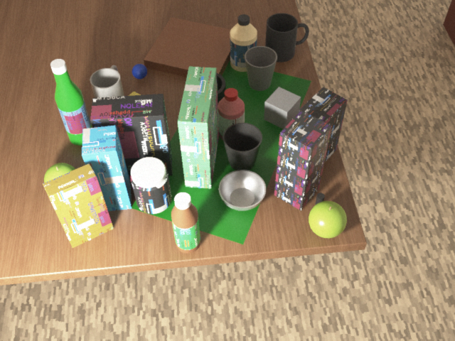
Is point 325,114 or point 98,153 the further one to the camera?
point 325,114

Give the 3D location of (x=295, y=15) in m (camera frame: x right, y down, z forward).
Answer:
(0.200, -0.457, 1.632)

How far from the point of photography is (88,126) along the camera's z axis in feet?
4.292

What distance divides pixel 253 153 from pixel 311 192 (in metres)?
0.153

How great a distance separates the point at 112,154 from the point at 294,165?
359 mm

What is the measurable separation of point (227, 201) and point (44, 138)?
48.6 centimetres

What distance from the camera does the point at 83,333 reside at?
1.816 m

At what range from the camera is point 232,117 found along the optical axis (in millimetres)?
1263

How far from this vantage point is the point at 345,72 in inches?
100.98

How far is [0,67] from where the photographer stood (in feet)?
4.949

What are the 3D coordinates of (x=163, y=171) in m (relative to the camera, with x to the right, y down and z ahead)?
(-0.132, 0.002, 1.141)

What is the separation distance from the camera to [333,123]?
1.195 meters

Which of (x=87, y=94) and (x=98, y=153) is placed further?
(x=87, y=94)

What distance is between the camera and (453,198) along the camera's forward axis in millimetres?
2125

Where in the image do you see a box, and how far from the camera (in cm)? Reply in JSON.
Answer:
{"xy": [189, 47], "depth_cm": 150.3}

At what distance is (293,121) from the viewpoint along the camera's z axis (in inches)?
42.79

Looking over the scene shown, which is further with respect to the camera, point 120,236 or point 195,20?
point 195,20

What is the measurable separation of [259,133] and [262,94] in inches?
8.81
